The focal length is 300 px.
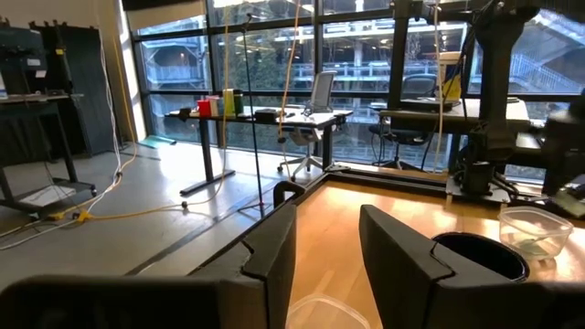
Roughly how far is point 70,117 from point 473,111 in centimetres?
414.6

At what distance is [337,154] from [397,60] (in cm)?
242.7

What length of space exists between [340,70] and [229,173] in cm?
168.6

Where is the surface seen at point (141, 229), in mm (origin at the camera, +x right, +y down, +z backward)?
(-1147, 466, -2193)

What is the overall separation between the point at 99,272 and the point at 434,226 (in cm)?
190.1

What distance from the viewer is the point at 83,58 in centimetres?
345.8

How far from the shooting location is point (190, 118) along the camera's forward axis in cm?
251.2

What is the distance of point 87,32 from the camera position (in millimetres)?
3471

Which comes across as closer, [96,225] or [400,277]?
[400,277]

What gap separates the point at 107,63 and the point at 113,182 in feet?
5.877

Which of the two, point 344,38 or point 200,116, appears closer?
point 200,116

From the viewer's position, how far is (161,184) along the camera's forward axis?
306.8 cm

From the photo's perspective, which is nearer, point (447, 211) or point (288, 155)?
point (447, 211)

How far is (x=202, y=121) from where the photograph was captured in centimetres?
283.6

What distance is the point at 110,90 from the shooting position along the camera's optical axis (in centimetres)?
385.2

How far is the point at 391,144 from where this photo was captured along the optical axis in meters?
3.176

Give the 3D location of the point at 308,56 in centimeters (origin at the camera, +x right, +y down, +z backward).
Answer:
(15.2, -126.3, -335.5)

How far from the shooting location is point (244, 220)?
232.5 centimetres

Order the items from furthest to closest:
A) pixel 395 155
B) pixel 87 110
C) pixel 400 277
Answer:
pixel 87 110, pixel 395 155, pixel 400 277

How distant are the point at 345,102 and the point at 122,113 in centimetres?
305.1

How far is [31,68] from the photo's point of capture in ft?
7.365

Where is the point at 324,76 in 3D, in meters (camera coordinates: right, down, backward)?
(0.296, -0.932, -3.025)

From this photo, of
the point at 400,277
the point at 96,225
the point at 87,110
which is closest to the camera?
the point at 400,277
